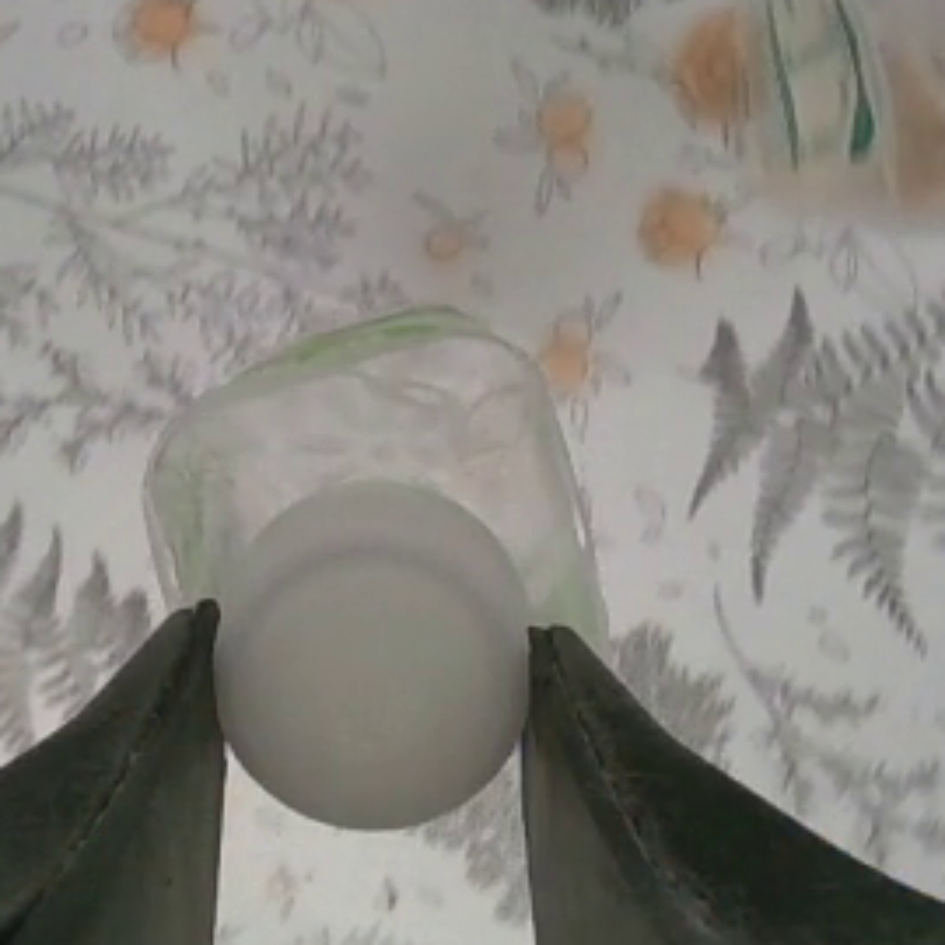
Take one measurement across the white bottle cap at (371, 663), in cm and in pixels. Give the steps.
Actual size ≈ 3.6 cm
Edge pixels: (371, 481), (371, 827)
Size in pixels = 827 − 481 = 346 px
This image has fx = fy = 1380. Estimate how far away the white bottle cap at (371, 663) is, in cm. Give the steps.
Depth = focal length × actual size ÷ size in pixels = 1380 × 3.6 ÷ 346 = 14.4 cm
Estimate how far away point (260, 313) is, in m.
0.355
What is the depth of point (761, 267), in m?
0.338
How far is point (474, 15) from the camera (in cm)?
33.6
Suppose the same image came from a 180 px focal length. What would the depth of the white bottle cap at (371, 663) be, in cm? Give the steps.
Depth = focal length × actual size ÷ size in pixels = 180 × 3.6 ÷ 346 = 1.9 cm
